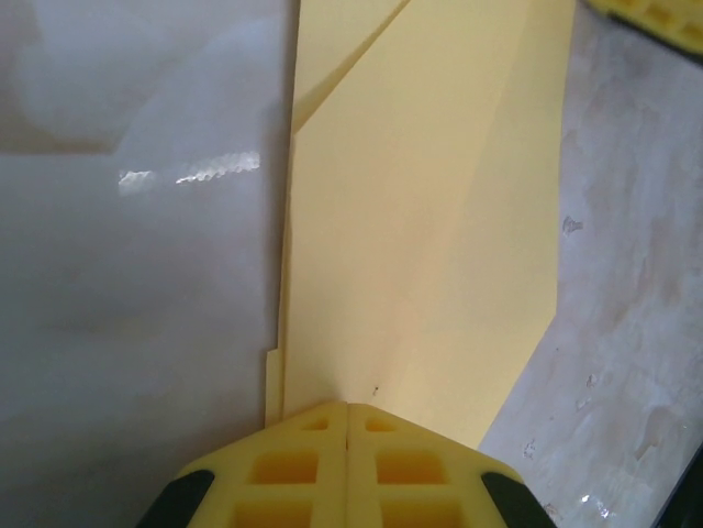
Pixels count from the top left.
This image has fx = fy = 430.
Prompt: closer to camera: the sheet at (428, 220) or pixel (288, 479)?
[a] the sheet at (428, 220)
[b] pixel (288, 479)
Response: [b]

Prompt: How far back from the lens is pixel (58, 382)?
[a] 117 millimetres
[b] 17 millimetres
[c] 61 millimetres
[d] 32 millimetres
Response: [c]

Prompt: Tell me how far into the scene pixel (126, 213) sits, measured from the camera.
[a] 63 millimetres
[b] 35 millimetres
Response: [a]

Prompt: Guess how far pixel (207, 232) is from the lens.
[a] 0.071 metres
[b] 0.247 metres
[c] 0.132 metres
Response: [a]

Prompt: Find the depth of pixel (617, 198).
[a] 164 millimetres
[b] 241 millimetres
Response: [a]

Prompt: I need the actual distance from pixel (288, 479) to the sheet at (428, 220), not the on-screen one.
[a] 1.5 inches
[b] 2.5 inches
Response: [b]

